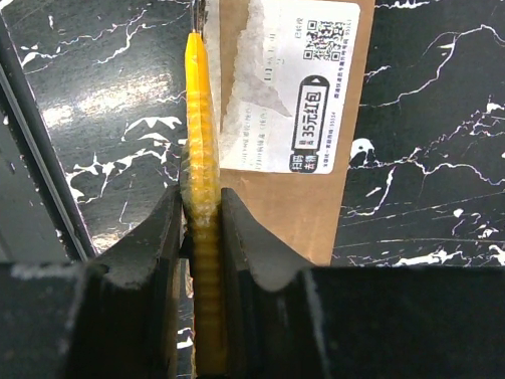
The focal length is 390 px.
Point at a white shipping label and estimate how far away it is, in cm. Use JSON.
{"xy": [280, 125], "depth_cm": 17.4}
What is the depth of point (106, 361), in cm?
4.3
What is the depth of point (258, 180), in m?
0.183
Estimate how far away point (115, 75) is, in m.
0.241
